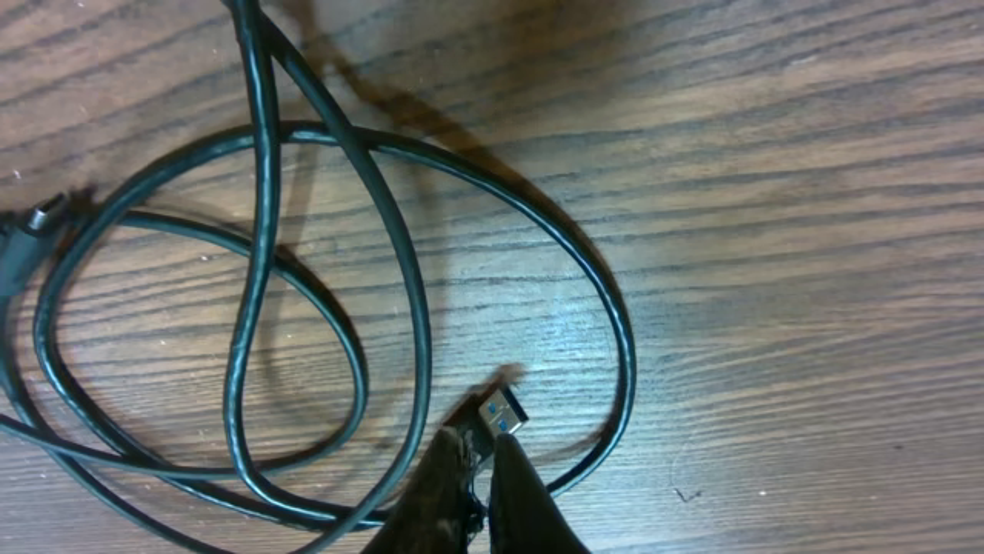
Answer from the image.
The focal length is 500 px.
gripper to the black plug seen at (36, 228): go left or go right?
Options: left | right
left
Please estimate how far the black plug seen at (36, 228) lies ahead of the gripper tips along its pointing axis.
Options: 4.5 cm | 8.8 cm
4.5 cm
